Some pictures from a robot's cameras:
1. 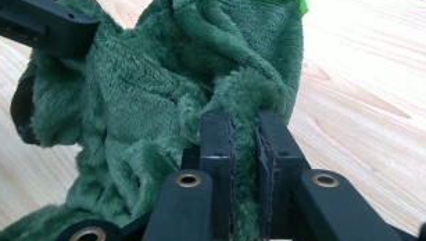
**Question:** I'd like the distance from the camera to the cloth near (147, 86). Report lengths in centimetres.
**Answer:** 12.2 cm

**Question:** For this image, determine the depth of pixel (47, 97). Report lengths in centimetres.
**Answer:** 14.1 cm

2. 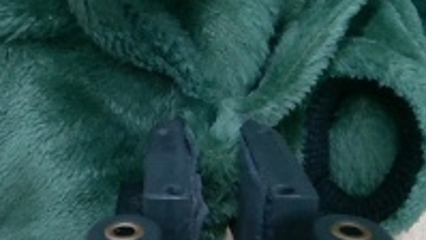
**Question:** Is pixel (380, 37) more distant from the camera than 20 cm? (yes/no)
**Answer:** no

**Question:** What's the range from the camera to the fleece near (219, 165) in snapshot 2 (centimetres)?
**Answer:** 9.5 cm

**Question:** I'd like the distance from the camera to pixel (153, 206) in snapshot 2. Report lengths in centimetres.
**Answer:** 7.5 cm

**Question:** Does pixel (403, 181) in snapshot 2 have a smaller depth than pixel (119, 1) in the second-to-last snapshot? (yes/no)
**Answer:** yes

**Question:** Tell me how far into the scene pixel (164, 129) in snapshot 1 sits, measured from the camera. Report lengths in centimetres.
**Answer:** 11.6 cm

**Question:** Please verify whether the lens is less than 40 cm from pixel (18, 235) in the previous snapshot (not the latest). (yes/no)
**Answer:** yes

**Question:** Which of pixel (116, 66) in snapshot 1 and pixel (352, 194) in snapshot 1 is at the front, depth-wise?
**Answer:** pixel (352, 194) in snapshot 1

